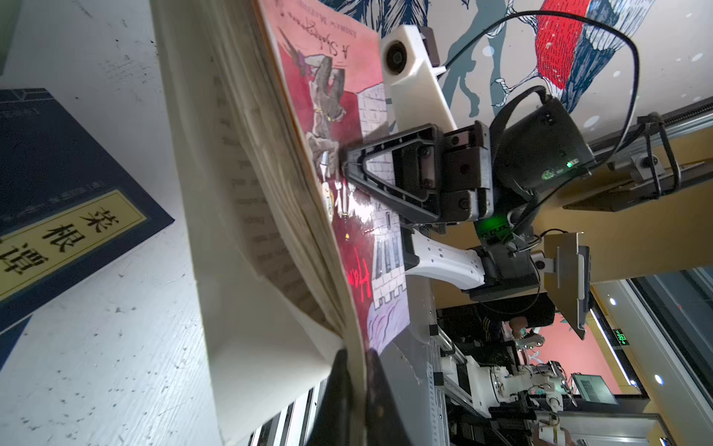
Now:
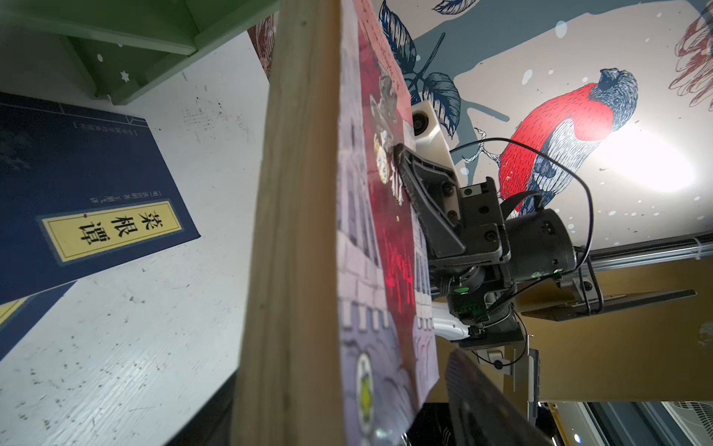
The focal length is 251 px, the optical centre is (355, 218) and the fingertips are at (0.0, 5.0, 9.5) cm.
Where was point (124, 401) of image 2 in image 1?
[149, 409]
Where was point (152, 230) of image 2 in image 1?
[105, 231]
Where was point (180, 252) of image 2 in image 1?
[161, 242]
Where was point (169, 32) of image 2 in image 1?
out of view
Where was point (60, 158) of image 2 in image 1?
out of view
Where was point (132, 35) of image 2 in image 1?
out of view
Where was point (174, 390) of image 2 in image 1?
[203, 380]
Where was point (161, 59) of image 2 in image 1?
out of view
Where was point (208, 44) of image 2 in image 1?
out of view
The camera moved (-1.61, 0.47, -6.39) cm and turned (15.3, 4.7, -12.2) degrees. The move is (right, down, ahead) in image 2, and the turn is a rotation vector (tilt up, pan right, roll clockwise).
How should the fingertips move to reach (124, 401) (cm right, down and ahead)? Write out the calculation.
In image 1: (149, 409)
Lens distortion: small
With the camera's turn undone = (149, 409) rotated by (-15.3, -4.7, 12.2) degrees = (-18, 496)
Disparity in x = -18 - 124 = -142 px
Pixels from centre = -18 - 355 = -373 px
Depth = (focal length * move right - pixels from centre * move ahead) / disparity = (251 * (-1.61) - (-373) * (-6.39)) / (-142) = (-404.11 - 2383.47) / (-142) = -2787.58 / (-142) = 19.6 cm
Right of the camera ~ -18.1 cm
Down from the camera ~ 13.5 cm
Offset = (right, down, depth) - fingertips = (-18.1, 13.5, 19.6) - (0.0, 5.0, 9.5) = (-18.1, 8.5, 10.1) cm
Between the fingers? no
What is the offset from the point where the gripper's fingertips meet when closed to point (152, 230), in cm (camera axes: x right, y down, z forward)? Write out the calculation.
In image 1: (105, 231)
Lens distortion: small
With the camera's turn undone = (105, 231) rotated by (-15.3, -4.7, 12.2) degrees = (50, 241)
Disparity in x = 50 - 152 = -102 px
Pixels from centre = 50 - 355 = -305 px
Depth = (focal length * move right - pixels from centre * move ahead) / disparity = (251 * (-1.61) - (-305) * (-6.39)) / (-102) = (-404.11 - 1948.95) / (-102) = -2353.06 / (-102) = 23.1 cm
Right of the camera = (x - centre x) * depth / focal length = (152 - 355) * 23.1 / 251 = -18.7 cm
Down from the camera = (y - centre y) * depth / focal length = (230 - 218) * 23.1 / 251 = 1.1 cm
Offset = (right, down, depth) - fingertips = (-18.7, 1.1, 23.1) - (0.0, 5.0, 9.5) = (-18.7, -3.9, 13.6) cm
Between the fingers? no
